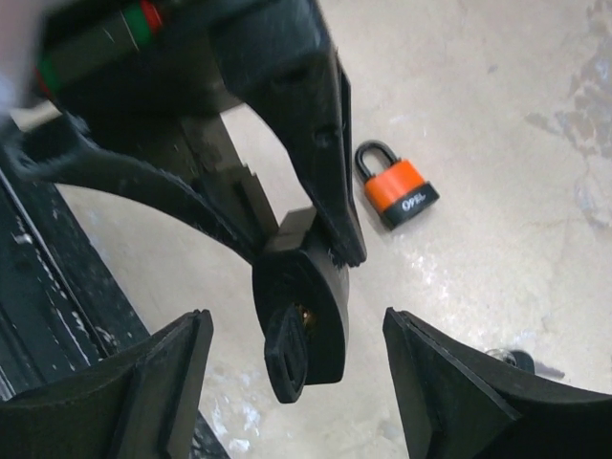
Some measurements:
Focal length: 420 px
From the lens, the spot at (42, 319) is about 0.30 m away.
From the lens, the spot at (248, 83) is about 0.08 m away.
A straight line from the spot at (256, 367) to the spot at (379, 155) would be 0.20 m long.
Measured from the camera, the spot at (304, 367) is 0.14 m away.
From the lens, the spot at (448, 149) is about 0.36 m away.
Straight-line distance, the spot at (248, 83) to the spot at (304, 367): 0.09 m.
